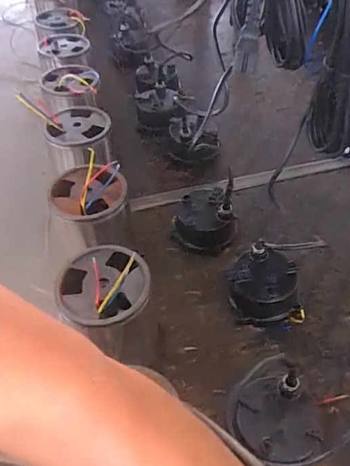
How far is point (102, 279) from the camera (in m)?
0.52
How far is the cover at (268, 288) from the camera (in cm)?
72.4
